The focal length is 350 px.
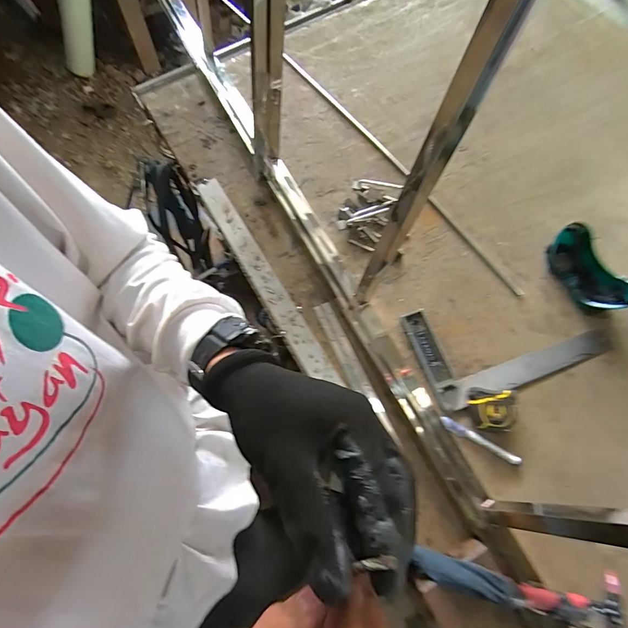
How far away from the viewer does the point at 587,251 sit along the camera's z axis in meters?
0.670

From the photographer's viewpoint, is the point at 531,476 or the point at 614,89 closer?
the point at 531,476

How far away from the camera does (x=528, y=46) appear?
3.067ft

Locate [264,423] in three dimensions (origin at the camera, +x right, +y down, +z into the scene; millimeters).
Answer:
(-28, 65, 214)

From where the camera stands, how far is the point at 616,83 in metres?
0.831

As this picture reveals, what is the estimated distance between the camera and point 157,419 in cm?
32.4

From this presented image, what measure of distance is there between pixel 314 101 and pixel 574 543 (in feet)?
3.308

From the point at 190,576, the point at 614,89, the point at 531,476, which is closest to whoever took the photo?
the point at 190,576

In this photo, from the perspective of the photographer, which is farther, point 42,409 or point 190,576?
point 190,576

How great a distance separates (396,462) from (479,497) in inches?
16.11

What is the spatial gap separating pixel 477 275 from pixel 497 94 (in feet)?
1.780

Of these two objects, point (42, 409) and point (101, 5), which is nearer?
point (42, 409)

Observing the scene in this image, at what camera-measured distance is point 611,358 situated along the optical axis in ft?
2.060

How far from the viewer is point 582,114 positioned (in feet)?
2.673

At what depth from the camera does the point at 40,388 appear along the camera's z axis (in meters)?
0.214

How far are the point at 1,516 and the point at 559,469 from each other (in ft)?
2.267

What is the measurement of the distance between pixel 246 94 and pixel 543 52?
0.852 m

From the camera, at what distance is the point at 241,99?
83.5cm

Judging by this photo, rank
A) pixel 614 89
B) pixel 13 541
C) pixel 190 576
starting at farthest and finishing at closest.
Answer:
pixel 614 89, pixel 190 576, pixel 13 541

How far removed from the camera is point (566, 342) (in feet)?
2.113

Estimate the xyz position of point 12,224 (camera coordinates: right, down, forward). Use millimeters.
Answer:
(-185, -56, 225)

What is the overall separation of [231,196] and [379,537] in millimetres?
740

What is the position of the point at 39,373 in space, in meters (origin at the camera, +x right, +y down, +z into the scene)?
(-0.158, 0.034, 0.214)
